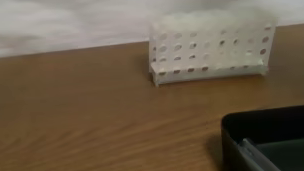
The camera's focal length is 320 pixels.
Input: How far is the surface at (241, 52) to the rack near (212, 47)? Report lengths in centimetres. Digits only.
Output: 4.8
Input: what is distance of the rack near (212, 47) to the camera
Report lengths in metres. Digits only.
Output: 0.495
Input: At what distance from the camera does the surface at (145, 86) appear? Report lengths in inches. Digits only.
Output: 19.7
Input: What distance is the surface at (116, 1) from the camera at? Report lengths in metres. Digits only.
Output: 0.601
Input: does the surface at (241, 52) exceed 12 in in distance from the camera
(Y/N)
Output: Y
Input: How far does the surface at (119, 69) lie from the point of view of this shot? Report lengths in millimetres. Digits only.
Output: 548
